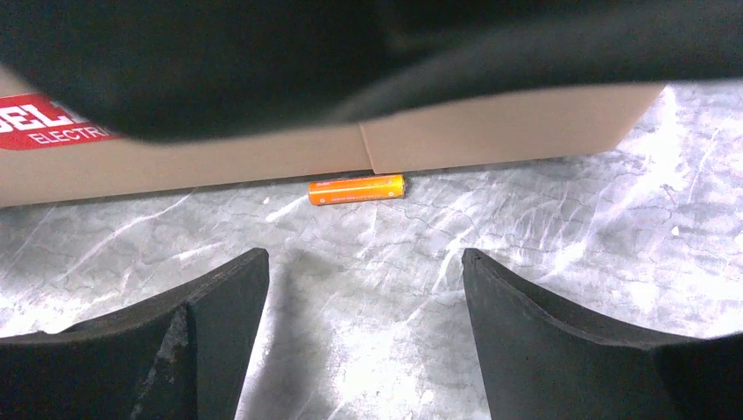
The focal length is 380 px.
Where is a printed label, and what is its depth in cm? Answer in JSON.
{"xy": [39, 124], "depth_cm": 13.3}
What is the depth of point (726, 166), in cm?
15.8
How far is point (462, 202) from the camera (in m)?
0.168
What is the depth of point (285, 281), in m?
0.162
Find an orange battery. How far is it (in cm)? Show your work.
Position in the image: (383, 187)
Edge pixels: (308, 194), (404, 185)
Size in the image = sqrt((404 - 308)**2 + (194 - 185)**2) = 96 px
True size ~ 4.3 cm
Distance = focal length * true size / size in the image = 380 * 4.3 / 96 = 17.0 cm
